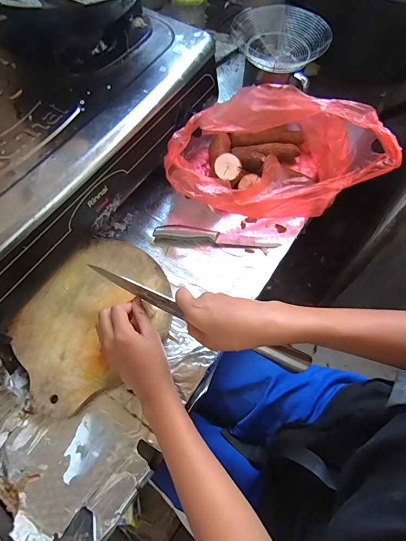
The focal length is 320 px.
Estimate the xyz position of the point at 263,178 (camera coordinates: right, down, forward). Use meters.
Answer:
(0.102, -0.154, 0.541)

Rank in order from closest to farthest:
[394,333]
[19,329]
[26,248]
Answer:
[394,333], [26,248], [19,329]

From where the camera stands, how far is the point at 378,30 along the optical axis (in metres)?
0.646

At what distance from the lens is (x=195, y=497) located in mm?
335

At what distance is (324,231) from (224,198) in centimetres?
86.5

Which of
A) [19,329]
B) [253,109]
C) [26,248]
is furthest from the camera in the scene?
[253,109]

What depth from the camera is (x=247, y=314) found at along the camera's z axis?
364 millimetres

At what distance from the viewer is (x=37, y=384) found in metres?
0.438

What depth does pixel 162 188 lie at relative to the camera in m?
0.608

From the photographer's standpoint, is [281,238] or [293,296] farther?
[293,296]

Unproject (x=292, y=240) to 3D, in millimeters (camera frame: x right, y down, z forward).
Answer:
(157, -53, 566)

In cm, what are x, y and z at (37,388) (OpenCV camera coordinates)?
(-22.3, 16.0, 43.4)

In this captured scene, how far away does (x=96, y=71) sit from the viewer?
1.665 feet

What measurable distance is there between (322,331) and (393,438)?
0.114m

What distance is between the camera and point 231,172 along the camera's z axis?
55.9cm

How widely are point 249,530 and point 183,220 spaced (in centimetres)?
44.7

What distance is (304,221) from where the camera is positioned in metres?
0.587

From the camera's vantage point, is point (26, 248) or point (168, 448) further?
point (26, 248)

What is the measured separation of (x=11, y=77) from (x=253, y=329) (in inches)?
20.31

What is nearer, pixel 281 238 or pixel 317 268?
pixel 281 238

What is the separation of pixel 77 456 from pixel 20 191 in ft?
1.136

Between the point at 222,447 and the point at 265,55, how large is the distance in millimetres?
731

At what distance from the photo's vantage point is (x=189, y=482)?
0.346m
